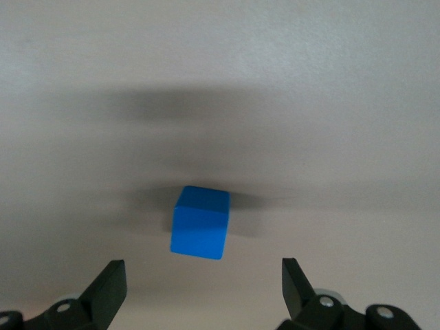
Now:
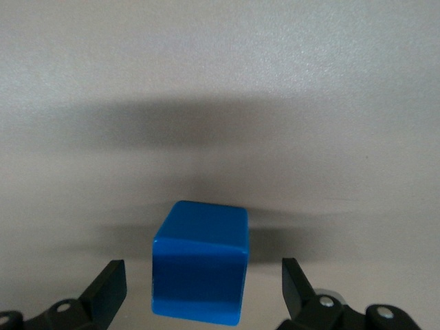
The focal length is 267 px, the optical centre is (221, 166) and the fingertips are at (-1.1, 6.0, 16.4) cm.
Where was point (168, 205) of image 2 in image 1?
[179, 183]
